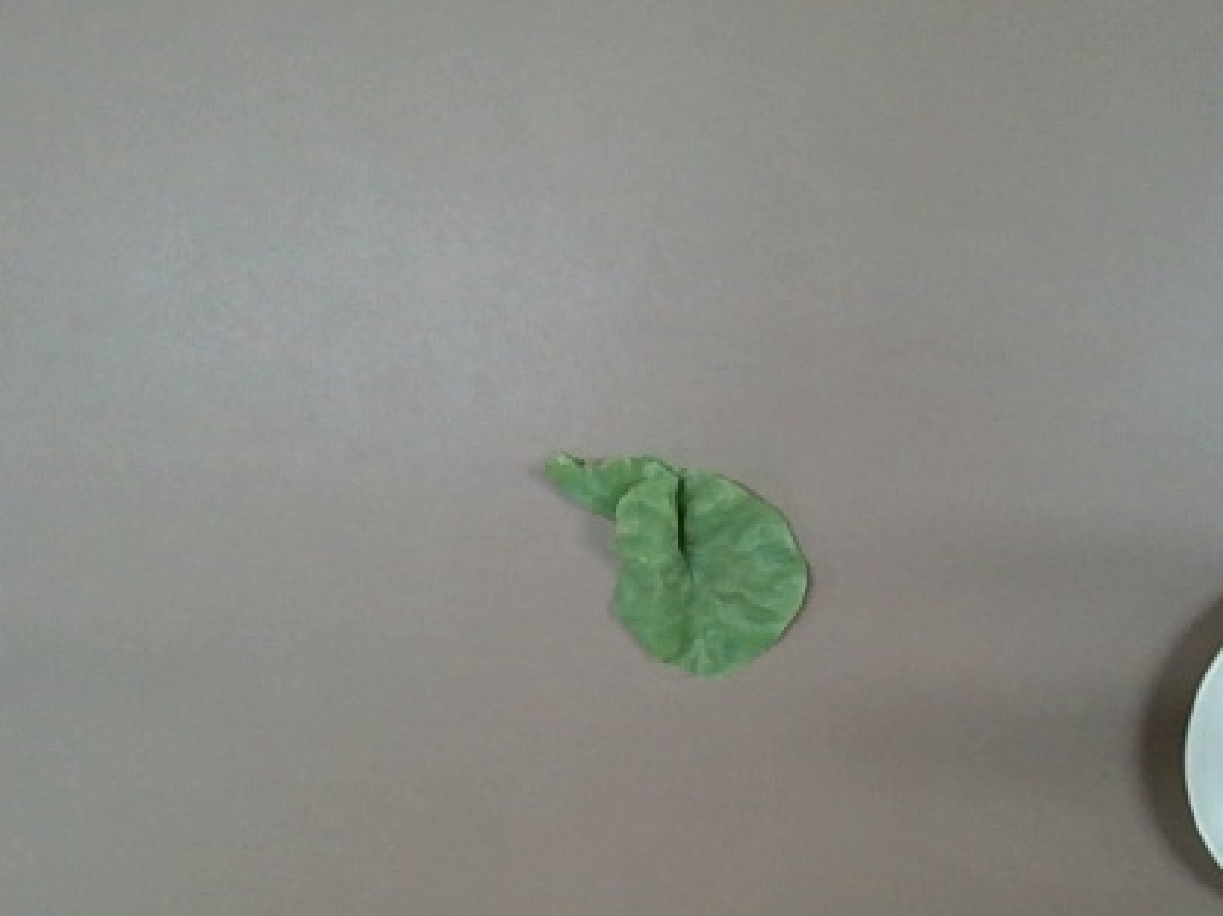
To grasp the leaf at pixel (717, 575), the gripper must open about 0.085 meters.
